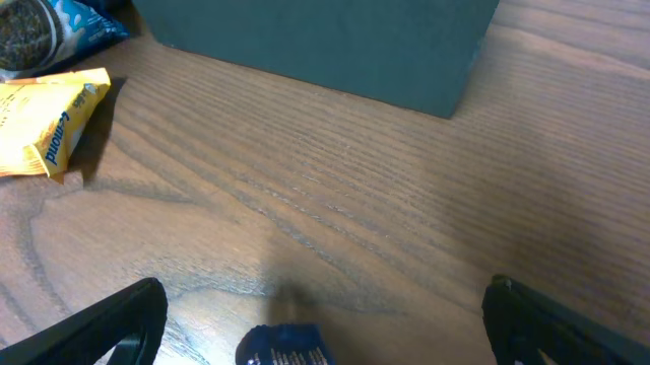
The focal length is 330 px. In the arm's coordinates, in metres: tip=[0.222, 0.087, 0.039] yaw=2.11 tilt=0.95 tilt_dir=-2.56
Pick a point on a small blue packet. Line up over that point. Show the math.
Small blue packet: pixel (285, 344)
Going straight down, the gripper lands at: (330, 323)
Offset right in the picture ≈ -0.015 m
Offset up in the picture ≈ -0.010 m
Picture right, in the arm's axes = (cos(yaw), sin(yaw)) = (cos(2.11), sin(2.11)) = (-0.513, 0.858)
Picture up, in the arm's axes = (-sin(yaw), cos(yaw)) = (-0.858, -0.513)
Move = offset right × picture right + offset up × picture up = -0.015 × (-0.513, 0.858) + (-0.010) × (-0.858, -0.513) = (0.016, -0.008) m
New position = tip + move = (0.222, 0.087) + (0.016, -0.008) = (0.238, 0.079) m
Length of the move = √(0.016² + (-0.008)²) = 0.018 m
Lined up already (within 0.02 m)? 0.018 < 0.02, so yes
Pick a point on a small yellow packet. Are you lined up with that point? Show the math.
Small yellow packet: pixel (48, 102)
Going straight down, the gripper lands at: (330, 323)
Offset right in the picture ≈ -0.149 m
Offset up in the picture ≈ 0.107 m
Picture right, in the arm's axes = (cos(yaw), sin(yaw)) = (cos(2.11), sin(2.11)) = (-0.513, 0.858)
Picture up, in the arm's axes = (-sin(yaw), cos(yaw)) = (-0.858, -0.513)
Move = offset right × picture right + offset up × picture up = -0.149 × (-0.513, 0.858) + 0.107 × (-0.858, -0.513) = (-0.015, -0.183) m
New position = tip + move = (0.222, 0.087) + (-0.015, -0.183) = (0.207, -0.096) m
Length of the move = √((-0.015)² + (-0.183)²) = 0.184 m
Lined up (within 0.02 m)? 0.184 ≥ 0.02, so no
